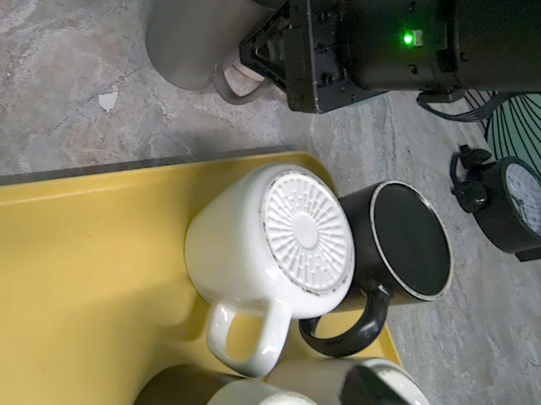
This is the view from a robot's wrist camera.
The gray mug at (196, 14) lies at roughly 31.1 centimeters from the camera.
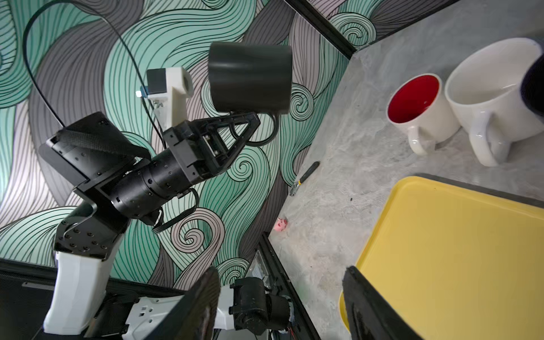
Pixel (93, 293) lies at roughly 28.3 centimeters from the camera.
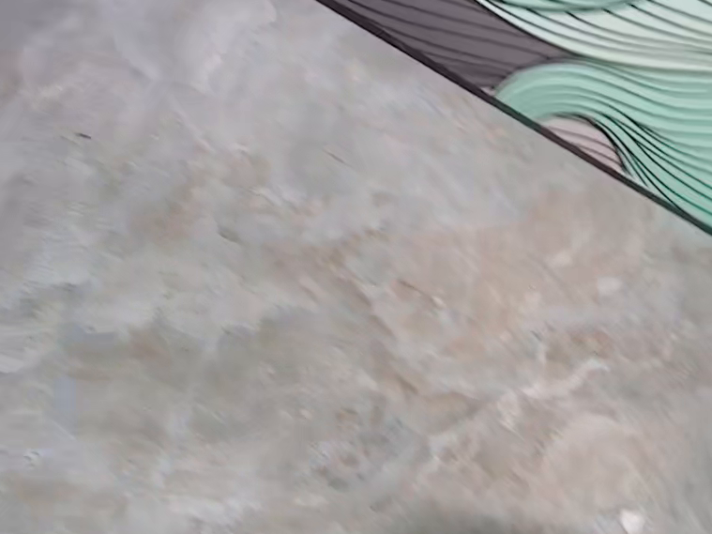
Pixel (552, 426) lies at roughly 40.9 centimeters from the camera.
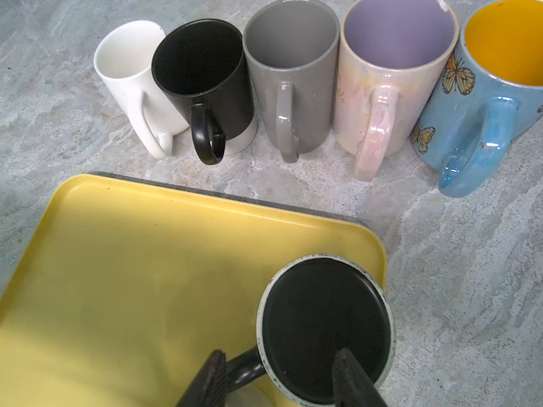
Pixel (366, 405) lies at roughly 6.5 centimeters from the camera.
